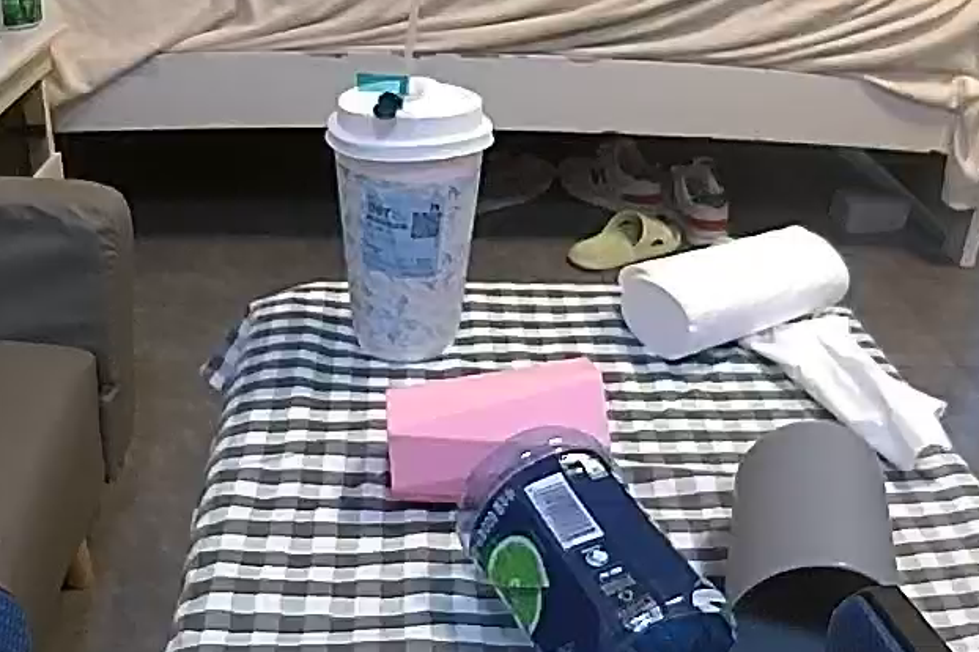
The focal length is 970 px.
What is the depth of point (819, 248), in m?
0.595
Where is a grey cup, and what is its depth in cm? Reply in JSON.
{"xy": [808, 545], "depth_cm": 33.3}
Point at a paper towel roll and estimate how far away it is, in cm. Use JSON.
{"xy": [737, 285], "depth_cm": 56.4}
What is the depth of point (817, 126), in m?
1.697
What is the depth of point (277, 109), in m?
1.673
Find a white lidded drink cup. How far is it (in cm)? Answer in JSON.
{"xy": [405, 230], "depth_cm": 50.9}
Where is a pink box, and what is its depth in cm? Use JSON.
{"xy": [493, 419], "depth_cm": 42.1}
